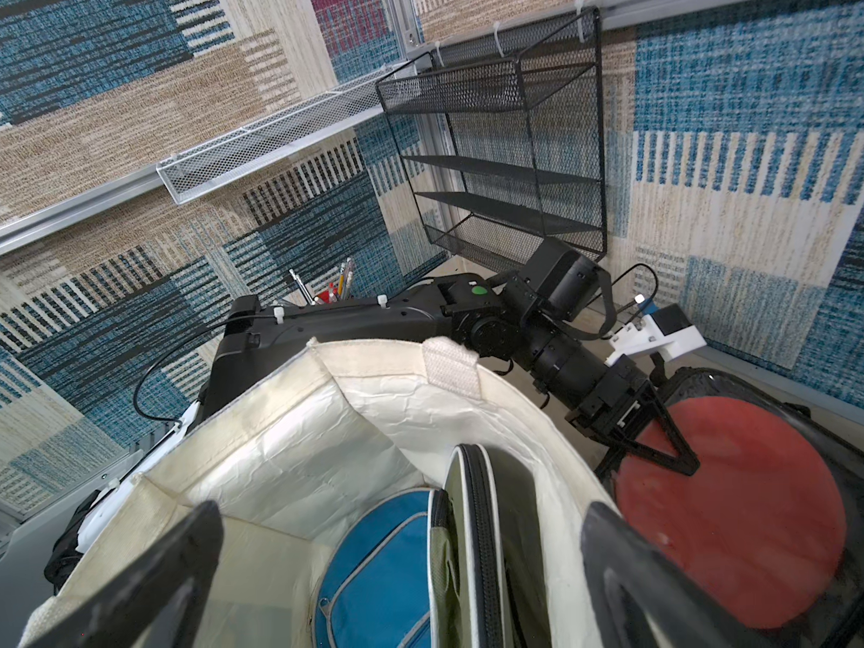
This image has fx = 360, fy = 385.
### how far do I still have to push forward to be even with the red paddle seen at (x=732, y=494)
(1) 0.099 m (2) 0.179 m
2

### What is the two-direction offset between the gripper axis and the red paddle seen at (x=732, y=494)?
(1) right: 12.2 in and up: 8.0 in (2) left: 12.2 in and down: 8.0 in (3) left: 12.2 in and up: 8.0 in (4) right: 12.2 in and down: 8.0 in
4

